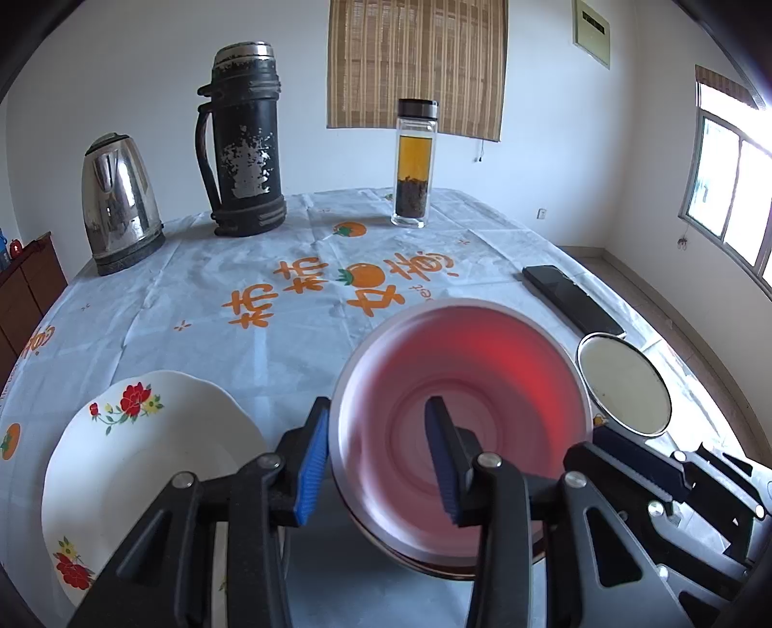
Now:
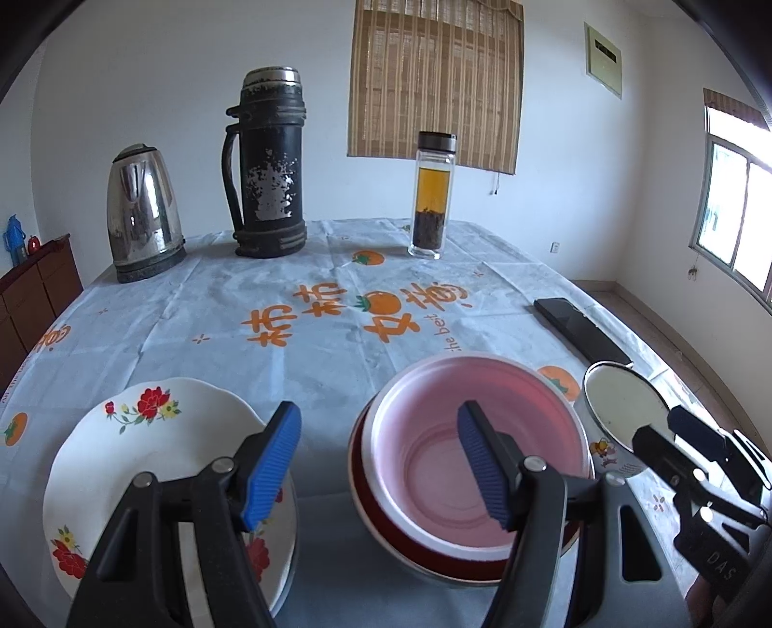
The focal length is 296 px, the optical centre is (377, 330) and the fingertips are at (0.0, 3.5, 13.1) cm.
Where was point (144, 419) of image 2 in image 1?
[128, 417]
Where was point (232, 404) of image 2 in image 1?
[213, 394]
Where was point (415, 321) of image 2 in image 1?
[399, 293]
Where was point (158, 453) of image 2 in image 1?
[145, 451]
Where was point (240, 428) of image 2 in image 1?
[222, 419]
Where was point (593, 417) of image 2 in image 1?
[587, 390]
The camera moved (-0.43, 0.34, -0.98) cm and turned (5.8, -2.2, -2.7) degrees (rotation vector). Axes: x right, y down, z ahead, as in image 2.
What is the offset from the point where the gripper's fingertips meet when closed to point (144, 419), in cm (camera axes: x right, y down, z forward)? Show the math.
In image 1: (128, 417)
Lens distortion: too large to triangulate
Depth ≈ 14.6 cm
Right of the camera ≈ -15.6 cm
Down from the camera ≈ 6.0 cm
Offset = (right, down, depth) − fingertips = (-15.6, 6.0, 14.6) − (0.0, 3.5, 13.1) = (-15.6, 2.5, 1.5) cm
Would the fingertips close on that exact spot? no
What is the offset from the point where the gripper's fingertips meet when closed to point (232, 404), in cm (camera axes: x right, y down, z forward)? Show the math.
In image 1: (213, 394)
Lens distortion: too large to triangulate
Depth ≈ 15.6 cm
Right of the camera ≈ -8.5 cm
Down from the camera ≈ 4.4 cm
Offset = (right, down, depth) − fingertips = (-8.5, 4.4, 15.6) − (0.0, 3.5, 13.1) = (-8.5, 0.9, 2.5) cm
Would the fingertips close on that exact spot? no
